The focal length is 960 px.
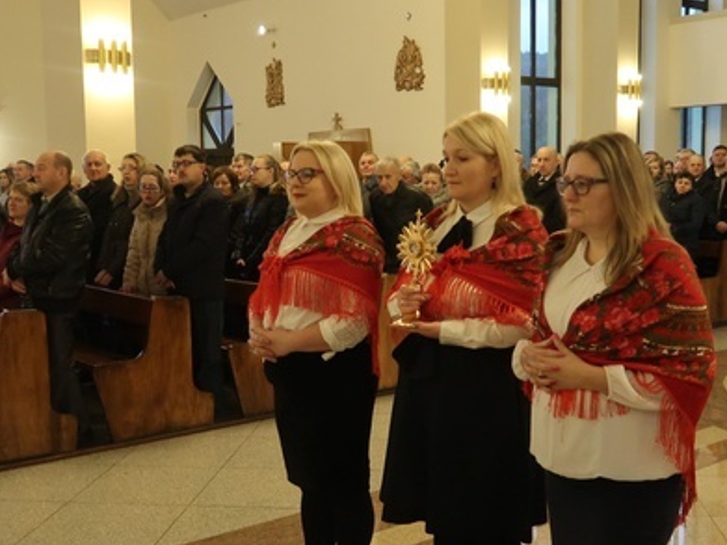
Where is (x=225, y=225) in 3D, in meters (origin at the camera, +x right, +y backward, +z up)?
(-0.76, -5.33, 0.26)

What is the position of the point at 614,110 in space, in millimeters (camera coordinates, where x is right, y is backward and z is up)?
(3823, -14650, 2459)

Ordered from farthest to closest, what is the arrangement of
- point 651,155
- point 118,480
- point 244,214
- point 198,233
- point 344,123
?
point 344,123, point 651,155, point 244,214, point 198,233, point 118,480

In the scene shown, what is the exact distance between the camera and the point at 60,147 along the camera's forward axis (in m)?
9.86

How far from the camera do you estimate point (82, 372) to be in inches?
249

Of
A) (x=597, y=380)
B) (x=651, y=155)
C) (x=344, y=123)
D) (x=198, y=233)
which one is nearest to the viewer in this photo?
(x=597, y=380)

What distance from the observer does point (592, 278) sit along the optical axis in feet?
6.62

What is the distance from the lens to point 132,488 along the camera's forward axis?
4.31m

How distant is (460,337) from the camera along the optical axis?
234 centimetres

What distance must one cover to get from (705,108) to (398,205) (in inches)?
487

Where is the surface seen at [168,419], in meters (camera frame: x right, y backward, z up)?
(-1.05, -5.17, -0.79)

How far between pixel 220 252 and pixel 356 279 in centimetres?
277

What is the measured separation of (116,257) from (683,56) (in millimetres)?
12227

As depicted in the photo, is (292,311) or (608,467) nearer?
(608,467)

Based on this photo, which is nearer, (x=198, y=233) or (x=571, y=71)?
(x=198, y=233)

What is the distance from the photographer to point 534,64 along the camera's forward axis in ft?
49.4

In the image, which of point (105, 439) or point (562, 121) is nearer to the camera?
point (105, 439)

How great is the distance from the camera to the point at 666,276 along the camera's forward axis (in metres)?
1.91

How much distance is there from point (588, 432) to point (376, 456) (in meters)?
2.88

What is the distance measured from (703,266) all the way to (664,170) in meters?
1.16

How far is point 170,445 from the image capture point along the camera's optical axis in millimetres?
4984

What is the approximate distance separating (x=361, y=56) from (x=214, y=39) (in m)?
3.98

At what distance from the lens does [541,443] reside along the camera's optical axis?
2.06 m
